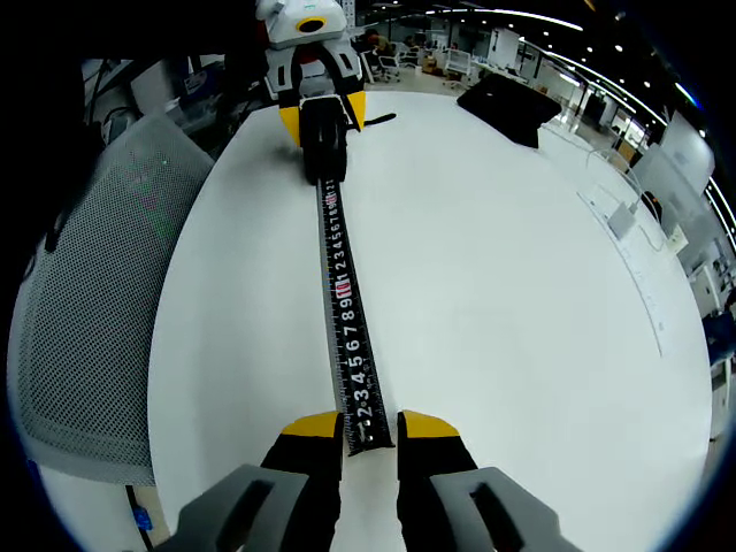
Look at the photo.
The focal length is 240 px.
Prompt: Estimate the distance from the camera to the tape measure at (351, 355). Use cm. Roughly is fine.
Response: Close to 14 cm.

